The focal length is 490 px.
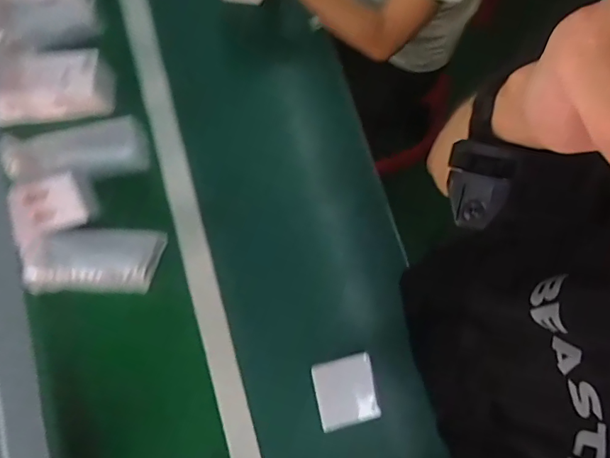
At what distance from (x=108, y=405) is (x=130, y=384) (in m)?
0.036

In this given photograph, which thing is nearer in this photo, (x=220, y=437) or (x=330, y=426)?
(x=330, y=426)

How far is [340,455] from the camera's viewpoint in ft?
2.443

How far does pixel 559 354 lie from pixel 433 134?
0.985 metres

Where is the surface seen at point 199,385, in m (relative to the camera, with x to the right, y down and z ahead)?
(-0.154, 0.237, 0.774)

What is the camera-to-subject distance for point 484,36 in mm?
987

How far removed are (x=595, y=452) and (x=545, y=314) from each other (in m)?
0.092

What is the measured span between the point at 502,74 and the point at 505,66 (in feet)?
0.068

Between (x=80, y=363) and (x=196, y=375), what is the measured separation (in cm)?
15.6

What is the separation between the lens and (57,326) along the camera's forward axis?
0.746 m

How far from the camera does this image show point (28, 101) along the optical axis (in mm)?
870

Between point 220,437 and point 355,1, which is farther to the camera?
point 355,1

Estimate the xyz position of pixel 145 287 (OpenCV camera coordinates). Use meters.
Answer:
(-0.236, 0.089, 0.790)

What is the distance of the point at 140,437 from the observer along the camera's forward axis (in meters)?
0.728

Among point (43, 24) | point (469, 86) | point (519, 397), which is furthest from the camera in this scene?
point (469, 86)

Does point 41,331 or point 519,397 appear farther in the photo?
point 41,331

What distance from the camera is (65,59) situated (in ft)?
2.715

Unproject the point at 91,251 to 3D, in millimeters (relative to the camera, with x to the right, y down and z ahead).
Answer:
(-312, 33, 792)

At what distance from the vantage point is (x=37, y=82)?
85.2 cm

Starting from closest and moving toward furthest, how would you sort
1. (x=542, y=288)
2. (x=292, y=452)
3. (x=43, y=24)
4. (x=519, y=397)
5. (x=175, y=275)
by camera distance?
(x=542, y=288), (x=519, y=397), (x=292, y=452), (x=175, y=275), (x=43, y=24)

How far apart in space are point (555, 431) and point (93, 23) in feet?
3.083

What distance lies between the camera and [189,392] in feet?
2.519

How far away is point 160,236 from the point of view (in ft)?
2.568
